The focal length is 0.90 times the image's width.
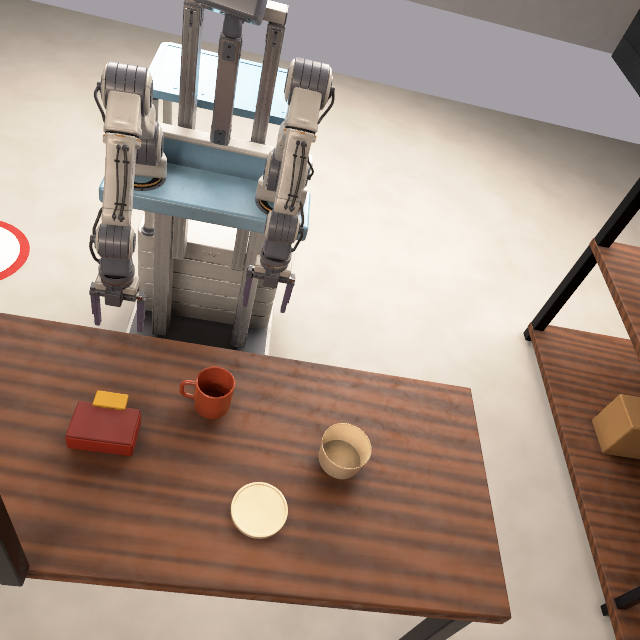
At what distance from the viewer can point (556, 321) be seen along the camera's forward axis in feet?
10.37

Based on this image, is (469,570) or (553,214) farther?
(553,214)

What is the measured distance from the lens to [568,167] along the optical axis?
4363 millimetres

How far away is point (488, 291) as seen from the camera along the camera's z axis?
3.20 meters

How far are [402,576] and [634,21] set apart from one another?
6641mm

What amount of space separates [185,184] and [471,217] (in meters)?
2.48

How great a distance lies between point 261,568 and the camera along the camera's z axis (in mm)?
1190

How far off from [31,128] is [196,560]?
2919 mm

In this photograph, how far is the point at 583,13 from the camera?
6.02 meters

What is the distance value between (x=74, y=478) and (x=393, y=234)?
246.0 cm

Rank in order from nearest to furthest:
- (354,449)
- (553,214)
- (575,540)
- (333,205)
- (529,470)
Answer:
(354,449) < (575,540) < (529,470) < (333,205) < (553,214)

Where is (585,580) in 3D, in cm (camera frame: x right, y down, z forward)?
(100.4, 98.5, 220.5)

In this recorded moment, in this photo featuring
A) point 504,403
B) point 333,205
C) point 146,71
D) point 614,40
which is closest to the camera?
point 146,71

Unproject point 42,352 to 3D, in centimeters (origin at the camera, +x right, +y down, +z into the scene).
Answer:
(-66.9, 7.8, 140.6)

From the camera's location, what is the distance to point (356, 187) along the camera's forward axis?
11.718 ft

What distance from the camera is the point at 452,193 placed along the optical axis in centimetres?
376.9

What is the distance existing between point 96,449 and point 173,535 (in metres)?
0.25

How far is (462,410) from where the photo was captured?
1578 mm

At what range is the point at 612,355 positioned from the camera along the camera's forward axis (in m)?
2.94

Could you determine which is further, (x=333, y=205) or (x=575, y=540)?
(x=333, y=205)

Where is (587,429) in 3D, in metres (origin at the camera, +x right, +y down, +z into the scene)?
(1.185, 0.485, 2.582)

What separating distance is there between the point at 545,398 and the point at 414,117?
2.47 m

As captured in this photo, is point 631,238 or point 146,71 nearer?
point 146,71
